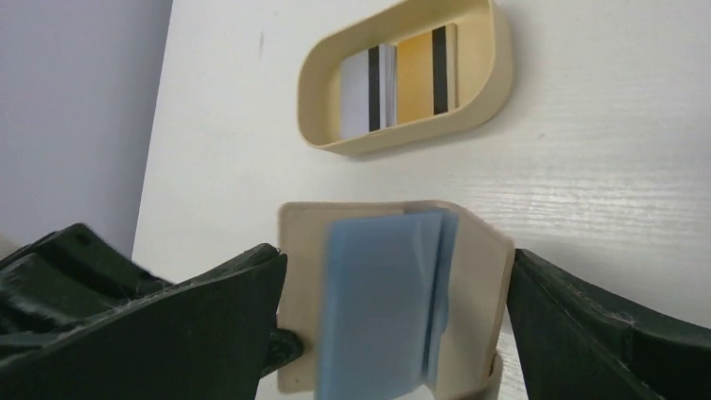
The credit cards at (374, 321) is the target; the vertical direction the yellow card at (425, 75) needs to travel in the image is down.
toward the white card at (362, 94), the camera-relative depth direction for the credit cards at (374, 321): farther
To line the yellow card at (425, 75) up with the gripper, the robot's other arm would have to move it in this image to the left.
the yellow card at (425, 75) is the destination; in depth from the camera, the credit cards at (374, 321) goes farther
